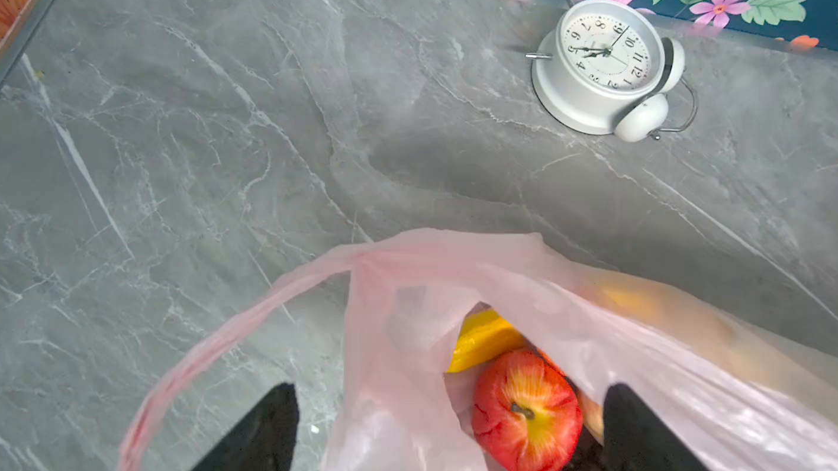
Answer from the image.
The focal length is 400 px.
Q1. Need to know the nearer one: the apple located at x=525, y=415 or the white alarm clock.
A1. the apple

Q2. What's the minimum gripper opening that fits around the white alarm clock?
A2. about 4.8 in

